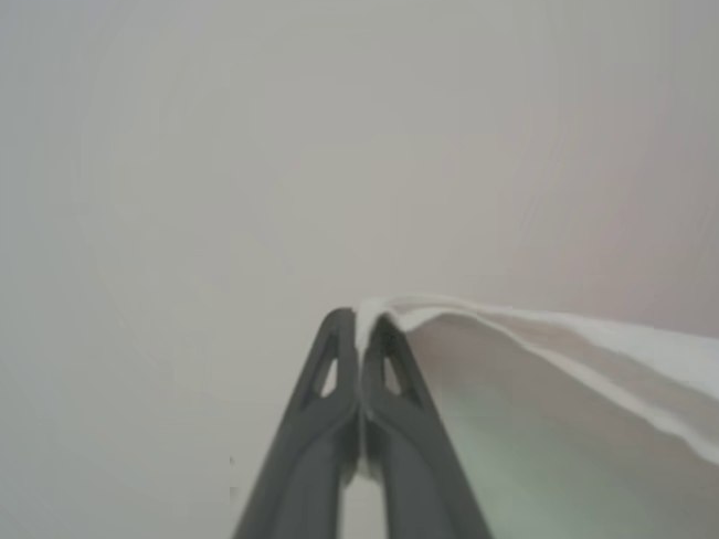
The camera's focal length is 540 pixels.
I need the actual distance from the point at 233,479 to the point at 8,162, not the on-screen one. Best guess: 24.2 cm.
How long would a straight line from the point at 53,197 to the point at 177,369 be? Around 13.1 cm.
is the point at 8,162 closer than 10 cm to the camera
Reply YES or NO. NO.
From the point at 239,187, how far is the point at 332,81? Estimated: 8.7 cm.
Camera distance of the point at 177,369? The point at 177,369 sits about 35.3 cm away.
Tell me how far into the scene the point at 233,479 sits, measured from the camera. Roughly 36.1 cm.
